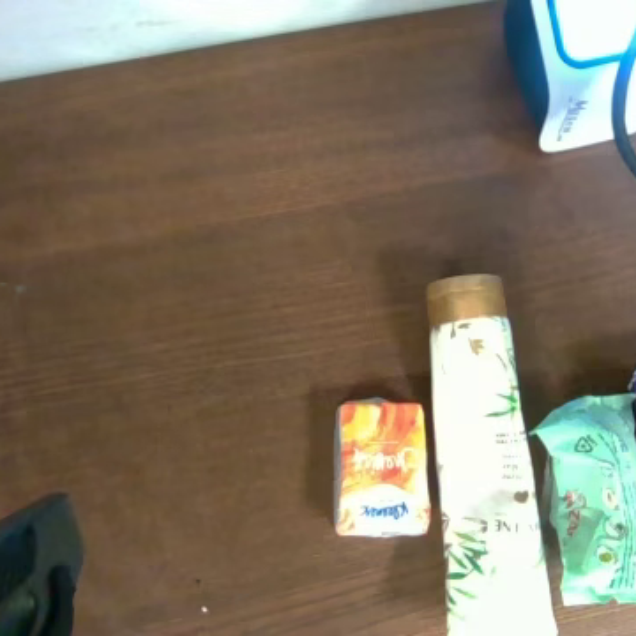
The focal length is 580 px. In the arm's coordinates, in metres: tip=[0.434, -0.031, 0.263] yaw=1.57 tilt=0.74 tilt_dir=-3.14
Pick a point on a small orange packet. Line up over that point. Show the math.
Small orange packet: pixel (384, 504)
Going straight down, the gripper lands at: (365, 499)
Offset right in the image: about 0.010 m
Offset up in the image: about -0.002 m
Image right, in the arm's axes = (cos(yaw), sin(yaw)) = (cos(1.57), sin(1.57)) = (0.001, 1.000)
Image up, in the arm's axes = (-sin(yaw), cos(yaw)) = (-1.000, 0.001)
Move = offset right * image right + offset up * image up = 0.010 * (0.001, 1.000) + (-0.002) * (-1.000, 0.001) = (0.002, 0.010) m
Goal = tip + move = (0.434, -0.031) + (0.002, 0.010) = (0.436, -0.021) m
Length of the move = sqrt(0.002^2 + 0.010^2) = 0.010 m
Lined up before the move (within 0.02 m)? 0.010 < 0.02, so yes
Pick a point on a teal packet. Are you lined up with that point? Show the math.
Teal packet: pixel (599, 493)
Going straight down, the gripper lands at: (365, 499)
Offset right in the image: about 0.128 m
Offset up in the image: about 0.004 m
Image right, in the arm's axes = (cos(yaw), sin(yaw)) = (cos(1.57), sin(1.57)) = (0.001, 1.000)
Image up, in the arm's axes = (-sin(yaw), cos(yaw)) = (-1.000, 0.001)
Move = offset right * image right + offset up * image up = 0.128 * (0.001, 1.000) + 0.004 * (-1.000, 0.001) = (-0.004, 0.128) m
Goal = tip + move = (0.434, -0.031) + (-0.004, 0.128) = (0.430, 0.097) m
Length of the move = sqrt((-0.004)^2 + 0.128^2) = 0.128 m
Lined up (within 0.02 m)? 0.128 >= 0.02, so no
